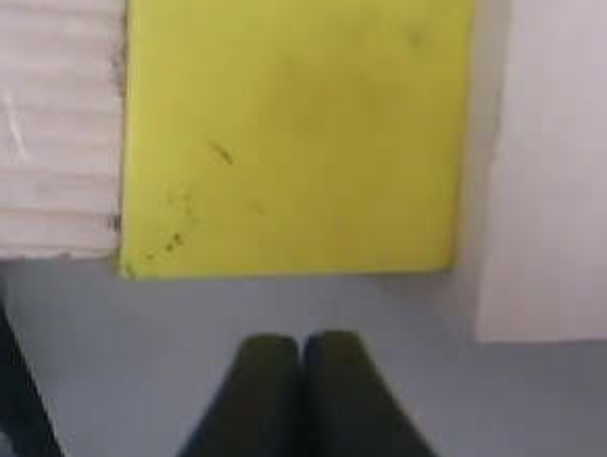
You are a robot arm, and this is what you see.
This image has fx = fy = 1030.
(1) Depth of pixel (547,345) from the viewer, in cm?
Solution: Depth: 29.4 cm.
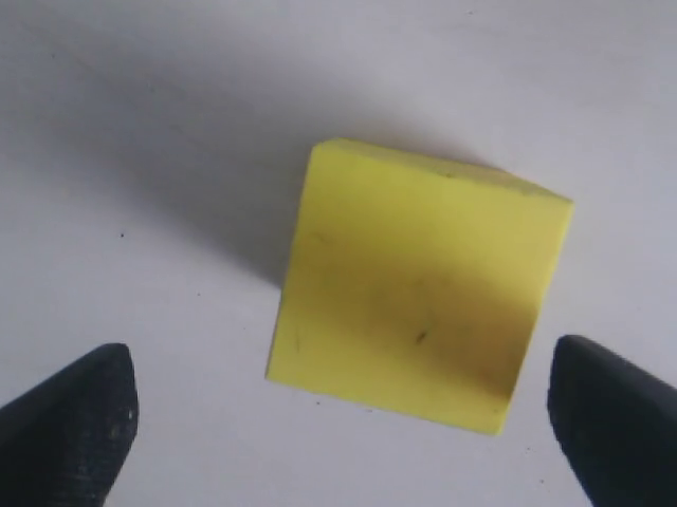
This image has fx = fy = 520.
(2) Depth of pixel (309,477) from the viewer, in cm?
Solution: Depth: 20.8 cm.
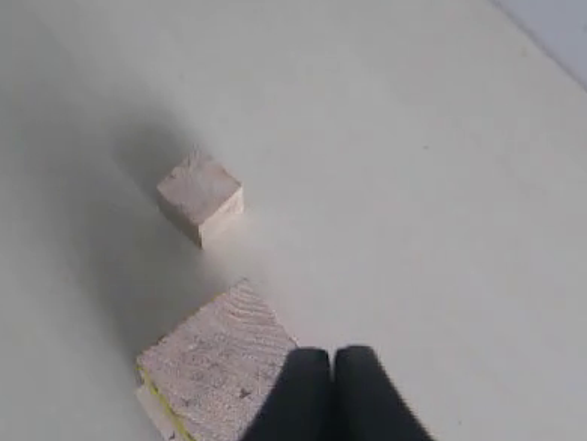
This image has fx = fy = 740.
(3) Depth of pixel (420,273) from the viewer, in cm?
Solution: Depth: 48.5 cm.
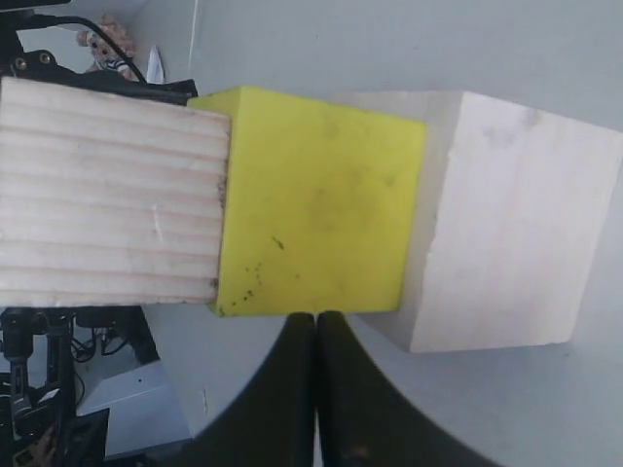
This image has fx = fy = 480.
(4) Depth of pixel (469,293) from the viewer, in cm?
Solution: Depth: 15.8 cm.
